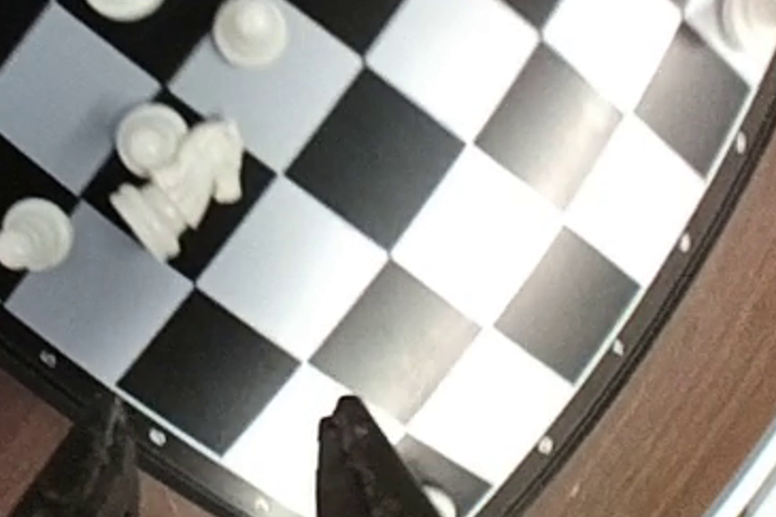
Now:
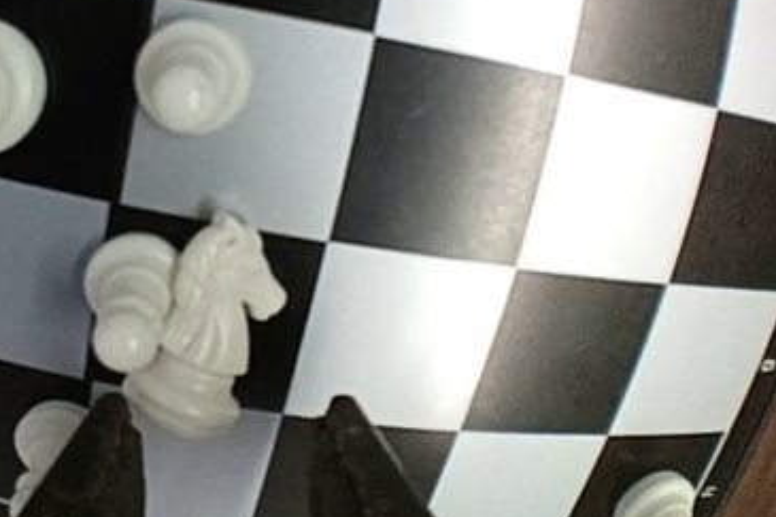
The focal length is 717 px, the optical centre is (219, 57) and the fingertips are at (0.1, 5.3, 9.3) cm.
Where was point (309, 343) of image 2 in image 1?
[233, 241]
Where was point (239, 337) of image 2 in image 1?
[201, 201]
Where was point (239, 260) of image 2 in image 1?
[226, 150]
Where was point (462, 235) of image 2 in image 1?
[364, 213]
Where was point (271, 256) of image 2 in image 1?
[242, 162]
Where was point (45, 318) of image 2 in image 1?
[77, 141]
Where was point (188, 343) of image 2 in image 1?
[171, 185]
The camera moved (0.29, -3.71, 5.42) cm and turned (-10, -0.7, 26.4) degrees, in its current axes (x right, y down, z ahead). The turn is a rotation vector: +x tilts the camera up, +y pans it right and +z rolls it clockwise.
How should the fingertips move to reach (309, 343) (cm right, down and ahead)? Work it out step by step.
Match in image 1: (233, 241)
Lens distortion: significant, but it mostly cancels in the depth
With the camera's turn undone = (233, 241) rotated by (10, 0.7, -26.4) degrees = (291, 90)
Shift in y = 90 - 343 = -253 px
Pixels from centre = 90 - 57 = 33 px
Depth = (focal length × move down - pixels from centre × move ahead) / shift = (717 × (-3.71) - 33 × 5.42) / (-253) = (-2660.07 - 178.86) / (-253) = -2838.93 / (-253) = 11.2 cm
Right of the camera ≈ 1.5 cm
Down from the camera ≈ 4.8 cm
Offset = (right, down, depth) - fingertips = (1.5, 4.8, 11.2) - (0.1, 5.3, 9.3) = (1.4, -0.5, 1.9) cm
Would the fingertips close on that exact spot? no
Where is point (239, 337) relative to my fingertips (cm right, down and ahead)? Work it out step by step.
Match in image 1: (201, 201)
Lens distortion: small
With the camera's turn undone = (201, 201) rotated by (10, 0.7, -26.4) degrees = (246, 69)
Shift in y = 69 - 337 = -268 px
Pixels from centre = 69 - 57 = 12 px
Depth = (focal length × move down - pixels from centre × move ahead) / shift = (717 × (-3.71) - 12 × 5.42) / (-268) = (-2660.07 - 65.04) / (-268) = -2725.11 / (-268) = 10.2 cm
Right of the camera ≈ 0.3 cm
Down from the camera ≈ 4.2 cm
Offset = (right, down, depth) - fingertips = (0.3, 4.2, 10.2) - (0.1, 5.3, 9.3) = (0.2, -1.1, 0.9) cm
Would the fingertips close on that exact spot? maybe
